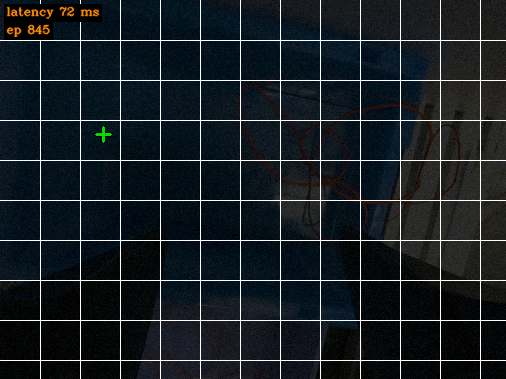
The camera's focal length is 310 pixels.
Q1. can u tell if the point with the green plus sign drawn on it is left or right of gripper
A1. Left.

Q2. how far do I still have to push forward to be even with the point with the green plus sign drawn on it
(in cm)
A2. About 10.9 centimetres.

